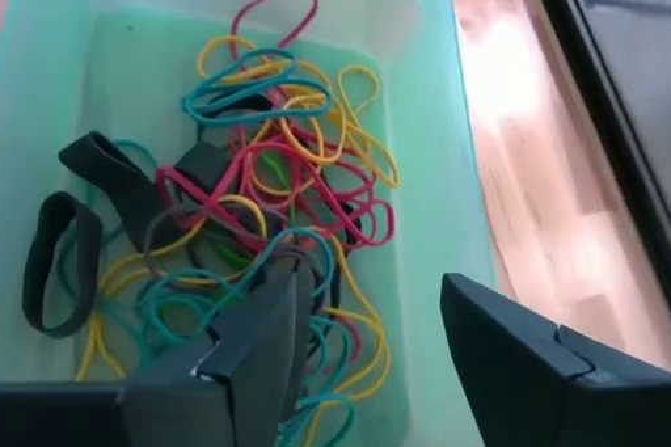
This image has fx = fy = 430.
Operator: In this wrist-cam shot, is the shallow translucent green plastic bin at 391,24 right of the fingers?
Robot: yep
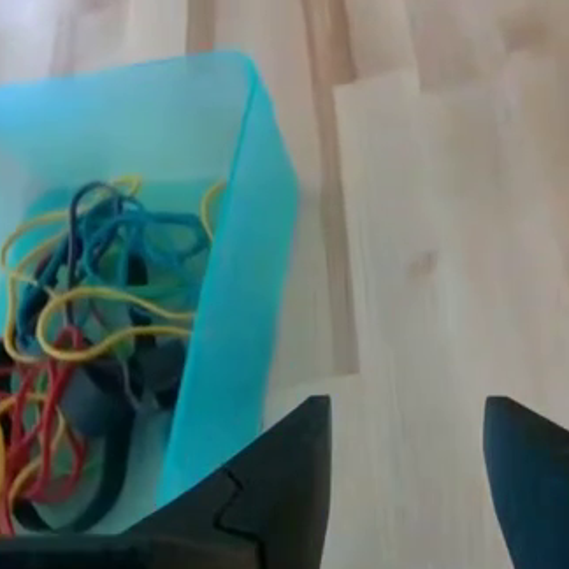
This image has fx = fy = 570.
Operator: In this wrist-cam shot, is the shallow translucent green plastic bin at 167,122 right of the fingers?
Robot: nope
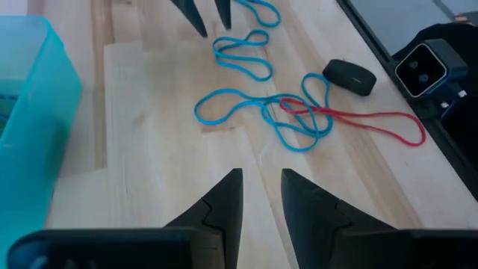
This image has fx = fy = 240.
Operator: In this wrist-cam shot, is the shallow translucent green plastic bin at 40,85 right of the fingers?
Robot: nope
